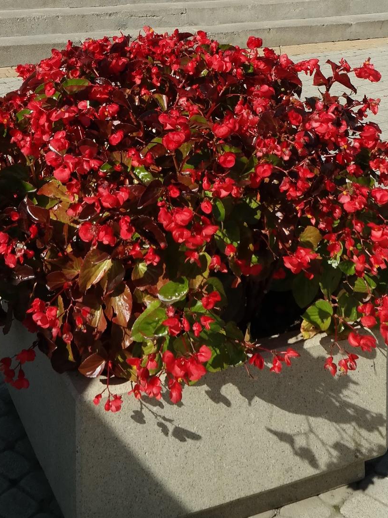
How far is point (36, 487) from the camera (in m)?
3.104
